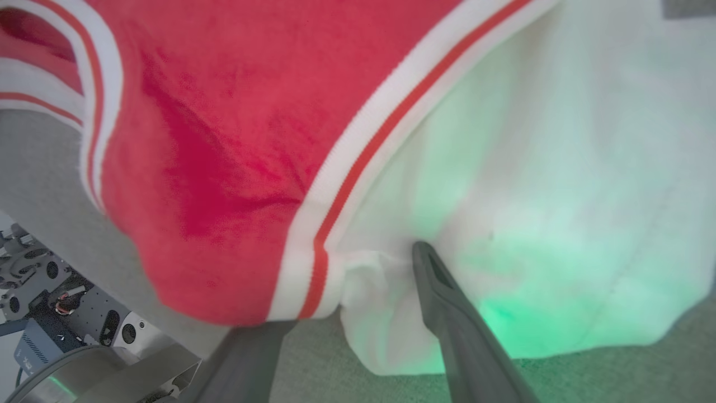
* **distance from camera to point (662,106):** 71 mm.
